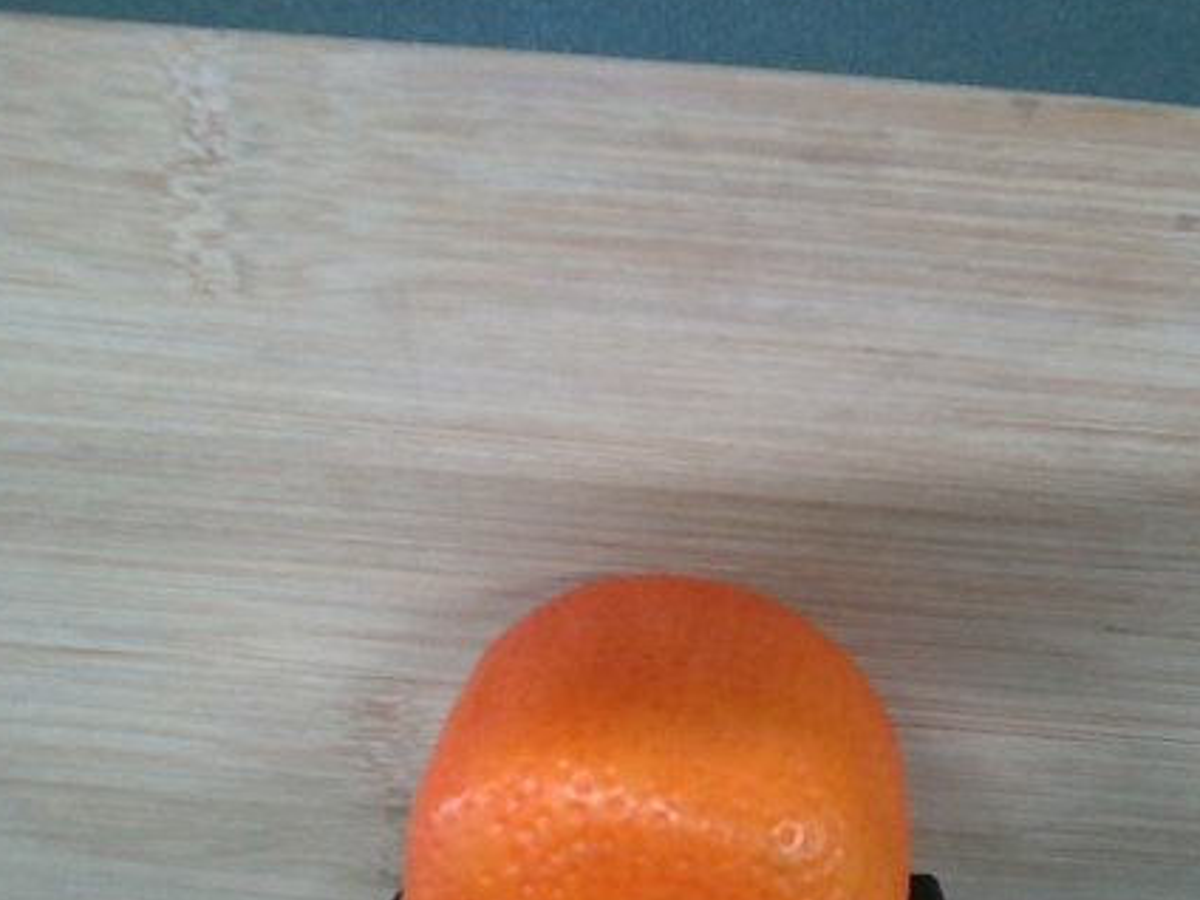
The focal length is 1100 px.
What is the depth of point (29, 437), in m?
0.162
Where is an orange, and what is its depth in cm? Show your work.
Pixel: (655, 887)
Opposite edges: (406, 850), (907, 875)
Apparent span = sqrt((907 - 406)^2 + (875 - 850)^2) = 502 px
Real span ≈ 6.1 cm
Depth = focal length * real span / apparent span = 1100 * 6.1 / 502 = 13.4 cm
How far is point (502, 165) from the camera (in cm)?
14.9
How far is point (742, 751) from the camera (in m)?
0.127
